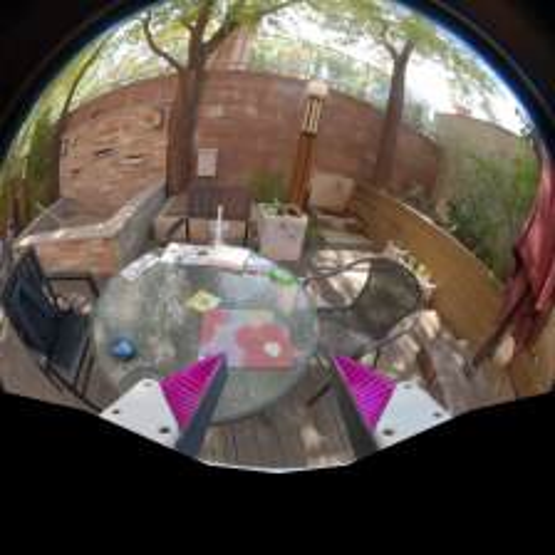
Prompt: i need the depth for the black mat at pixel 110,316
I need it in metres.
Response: Not in view.

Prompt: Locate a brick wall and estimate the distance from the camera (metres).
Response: 236,125, 2.77 meters

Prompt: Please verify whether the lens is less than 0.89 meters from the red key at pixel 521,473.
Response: Not in the image.

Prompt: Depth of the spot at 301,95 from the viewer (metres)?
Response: 2.59 meters.

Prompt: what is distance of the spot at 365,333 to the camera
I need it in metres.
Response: 1.15 meters.

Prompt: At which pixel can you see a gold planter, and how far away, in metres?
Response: Gold planter not found.

